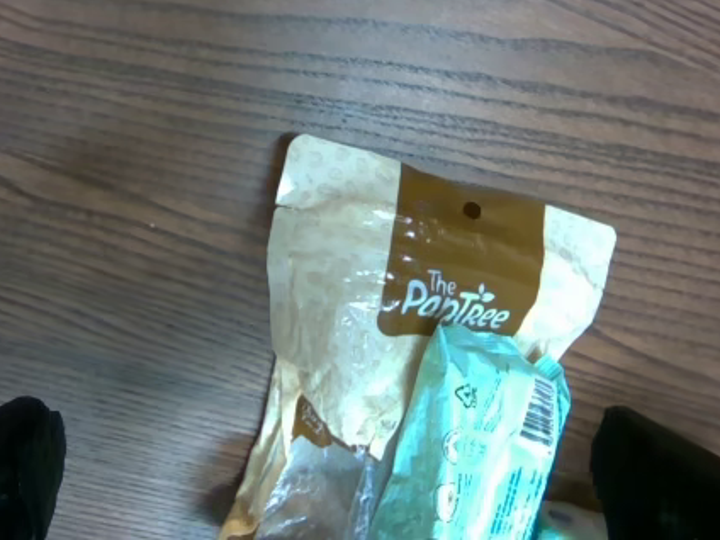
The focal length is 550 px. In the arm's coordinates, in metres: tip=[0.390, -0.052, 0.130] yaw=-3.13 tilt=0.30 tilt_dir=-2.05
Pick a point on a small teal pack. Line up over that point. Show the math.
Small teal pack: at (481, 430)
Going straight down, the gripper lands at: (277, 272)
Offset right in the image ~ 0.072 m
Offset up in the image ~ -0.056 m
Image right, in the arm's axes = (cos(yaw), sin(yaw)) = (cos(-3.13), sin(-3.13)) = (-1.000, -0.012)
Image up, in the arm's axes = (-sin(yaw), cos(yaw)) = (0.012, -1.000)
Move = offset right * image right + offset up * image up = 0.072 * (-1.000, -0.012) + (-0.056) * (0.012, -1.000) = (-0.073, 0.055) m
Target = tip + move = (0.390, -0.052) + (-0.073, 0.055) = (0.317, 0.003) m
Distance to move = sqrt((-0.073)**2 + 0.055**2) = 0.091 m
Lined up to begin with (within 0.02 m)? 0.091 >= 0.02, so no
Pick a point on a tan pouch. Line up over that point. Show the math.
Tan pouch: at (410, 250)
Going straight down, the gripper lands at: (277, 272)
Offset right in the image ~ 0.048 m
Offset up in the image ~ 0.007 m
Image right, in the arm's axes = (cos(yaw), sin(yaw)) = (cos(-3.13), sin(-3.13)) = (-1.000, -0.012)
Image up, in the arm's axes = (-sin(yaw), cos(yaw)) = (0.012, -1.000)
Move = offset right * image right + offset up * image up = 0.048 * (-1.000, -0.012) + 0.007 * (0.012, -1.000) = (-0.048, -0.008) m
Target = tip + move = (0.390, -0.052) + (-0.048, -0.008) = (0.342, -0.060) m
Distance to move = sqrt((-0.048)**2 + (-0.008)**2) = 0.049 m
Lined up to begin with (within 0.02 m)? 0.049 >= 0.02, so no
